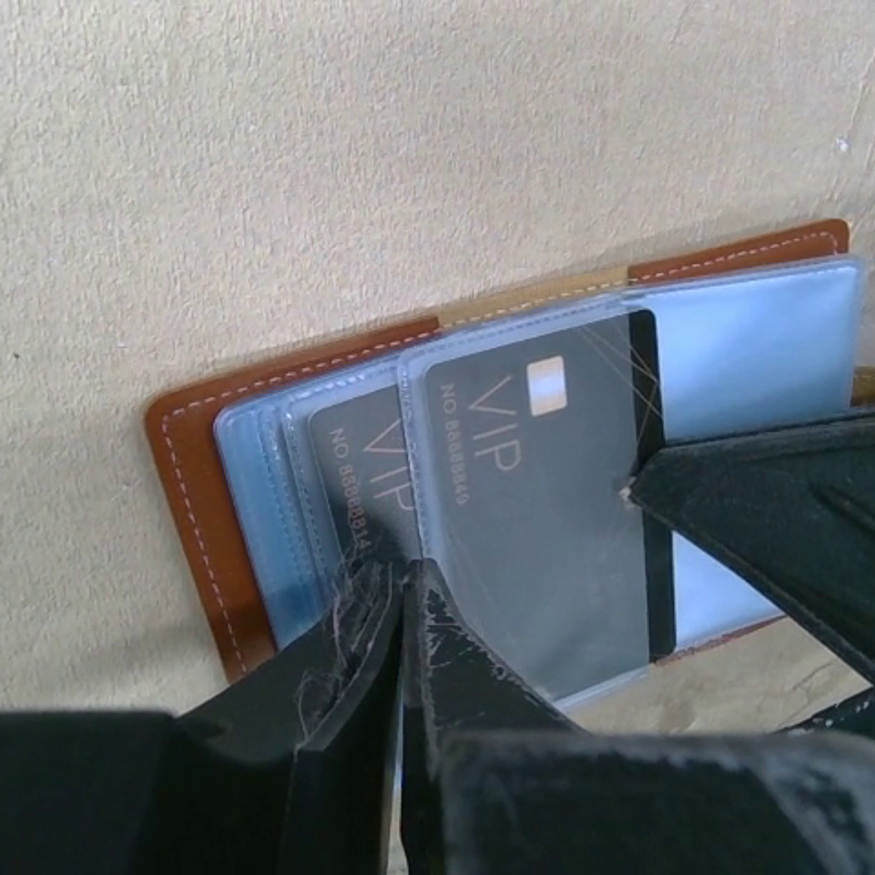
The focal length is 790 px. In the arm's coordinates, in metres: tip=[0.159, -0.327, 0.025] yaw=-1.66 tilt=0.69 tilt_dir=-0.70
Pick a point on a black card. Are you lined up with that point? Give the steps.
Black card: pixel (358, 427)
Where the gripper would land, going straight down: (369, 544)
Gap right in the image ≈ -0.006 m
Gap up in the image ≈ 0.029 m
Image right, in the arm's axes = (cos(yaw), sin(yaw)) = (cos(-1.66), sin(-1.66)) = (-0.089, -0.996)
Image up, in the arm's axes = (-sin(yaw), cos(yaw)) = (0.996, -0.089)
Move = gap right × image right + gap up × image up = -0.006 × (-0.089, -0.996) + 0.029 × (0.996, -0.089) = (0.029, 0.003) m
New position = tip + move = (0.159, -0.327) + (0.029, 0.003) = (0.188, -0.324) m
Distance to move = √(0.029² + 0.003²) = 0.029 m
Lined up (within 0.02 m)? 0.029 ≥ 0.02, so no
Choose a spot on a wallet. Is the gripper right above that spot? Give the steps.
Wallet: pixel (181, 418)
Where the gripper would land, going straight down: (369, 544)
Gap right in the image ≈ -0.036 m
Gap up in the image ≈ 0.032 m
Image right, in the arm's axes = (cos(yaw), sin(yaw)) = (cos(-1.66), sin(-1.66)) = (-0.089, -0.996)
Image up, in the arm's axes = (-sin(yaw), cos(yaw)) = (0.996, -0.089)
Move = gap right × image right + gap up × image up = -0.036 × (-0.089, -0.996) + 0.032 × (0.996, -0.089) = (0.035, 0.033) m
New position = tip + move = (0.159, -0.327) + (0.035, 0.033) = (0.194, -0.294) m
Distance to move = √(0.035² + 0.033²) = 0.048 m
Lined up (within 0.02 m)? 0.048 ≥ 0.02, so no
